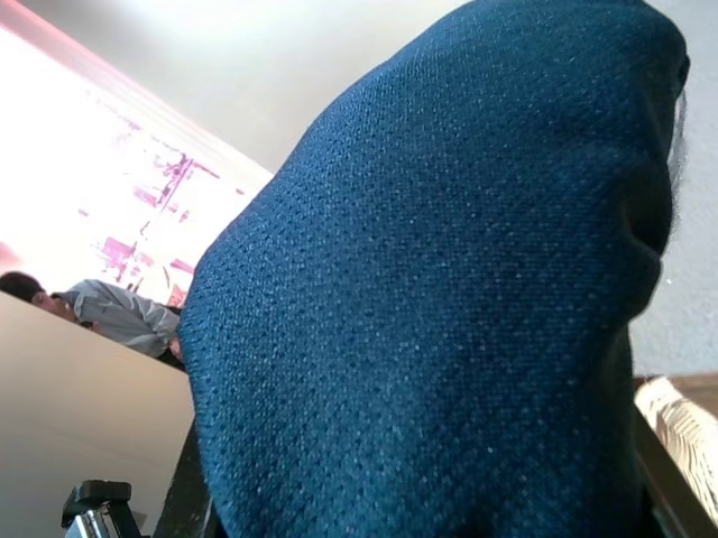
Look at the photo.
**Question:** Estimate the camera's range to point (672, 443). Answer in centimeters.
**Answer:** 34.6 cm or so.

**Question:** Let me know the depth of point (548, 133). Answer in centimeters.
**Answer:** Roughly 7.1 cm.

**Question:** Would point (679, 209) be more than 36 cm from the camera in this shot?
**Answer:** yes

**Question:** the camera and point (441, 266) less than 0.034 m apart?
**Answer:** no

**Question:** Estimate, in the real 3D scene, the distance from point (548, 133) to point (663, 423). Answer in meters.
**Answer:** 0.367 m

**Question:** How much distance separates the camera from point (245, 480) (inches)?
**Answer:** About 2.6 in.

